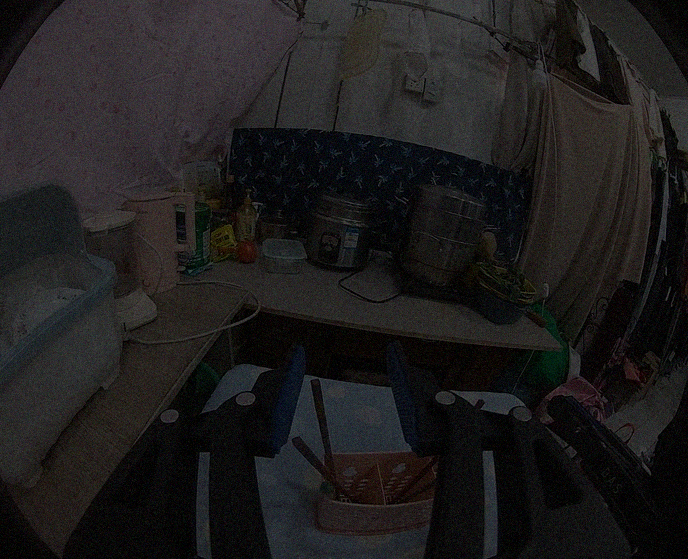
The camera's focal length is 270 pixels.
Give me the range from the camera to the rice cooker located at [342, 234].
89.4 cm.
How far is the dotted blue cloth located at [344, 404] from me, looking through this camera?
45.9 cm.
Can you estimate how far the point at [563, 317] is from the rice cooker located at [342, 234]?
129.9 cm.
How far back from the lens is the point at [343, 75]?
84.0 cm.
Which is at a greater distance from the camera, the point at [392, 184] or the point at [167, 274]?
The point at [392, 184].
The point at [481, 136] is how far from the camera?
107.4 cm.
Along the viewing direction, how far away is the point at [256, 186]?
114.6 cm.
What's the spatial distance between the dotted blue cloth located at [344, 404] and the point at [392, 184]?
92.6 cm.
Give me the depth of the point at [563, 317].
109.5 cm.
